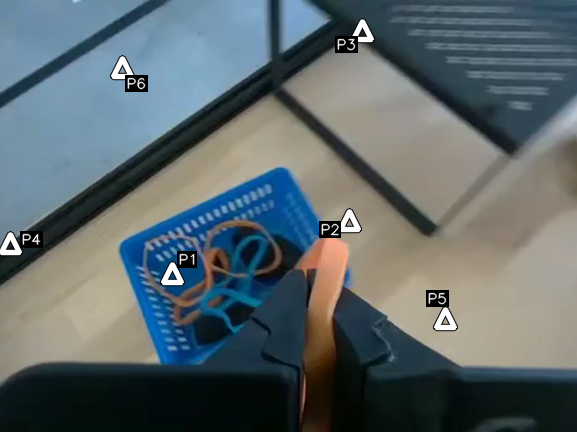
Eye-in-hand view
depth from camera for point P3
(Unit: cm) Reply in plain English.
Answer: It's about 26.4 centimeters away.
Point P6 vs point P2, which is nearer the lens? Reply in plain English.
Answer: It's point P2.
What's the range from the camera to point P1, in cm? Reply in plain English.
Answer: I'd estimate 35.0 centimeters.
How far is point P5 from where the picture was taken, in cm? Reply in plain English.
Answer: Around 33.8 centimeters.
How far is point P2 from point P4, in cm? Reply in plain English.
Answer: It's about 32.0 centimeters.
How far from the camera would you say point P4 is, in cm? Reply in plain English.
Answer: Point P4 sits about 34.8 centimeters away.
